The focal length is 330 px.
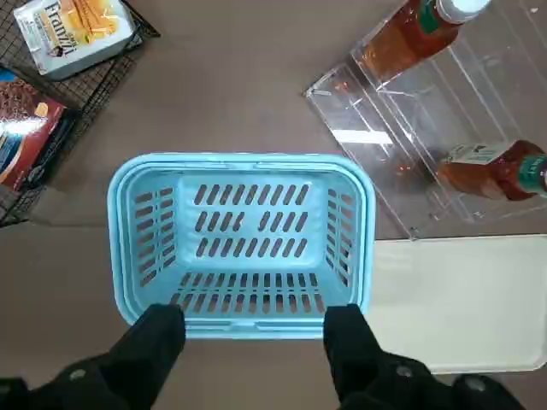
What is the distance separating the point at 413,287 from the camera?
0.603 metres

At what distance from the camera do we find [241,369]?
628 mm

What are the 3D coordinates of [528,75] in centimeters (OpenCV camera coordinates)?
(42.2, -22.3, 54.8)

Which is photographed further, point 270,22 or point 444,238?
point 444,238

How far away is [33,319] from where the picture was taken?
1.994ft

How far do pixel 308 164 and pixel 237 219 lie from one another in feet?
0.752

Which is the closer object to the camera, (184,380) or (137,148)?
(137,148)

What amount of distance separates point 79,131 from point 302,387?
0.616 meters

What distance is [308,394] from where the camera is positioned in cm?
63.8

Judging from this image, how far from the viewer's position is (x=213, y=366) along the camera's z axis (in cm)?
62.7

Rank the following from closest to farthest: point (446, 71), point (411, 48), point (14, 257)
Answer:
point (411, 48)
point (446, 71)
point (14, 257)

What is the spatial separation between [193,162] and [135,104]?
242mm

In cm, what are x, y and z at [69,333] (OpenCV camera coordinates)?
(-38.6, 23.4, 61.3)

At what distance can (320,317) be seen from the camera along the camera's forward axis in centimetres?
44.1

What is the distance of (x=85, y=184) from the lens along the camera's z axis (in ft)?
1.868

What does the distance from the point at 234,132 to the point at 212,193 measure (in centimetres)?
11.0

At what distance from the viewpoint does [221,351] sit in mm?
622

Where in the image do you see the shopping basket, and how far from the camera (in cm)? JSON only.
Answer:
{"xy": [244, 331], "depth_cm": 42.3}
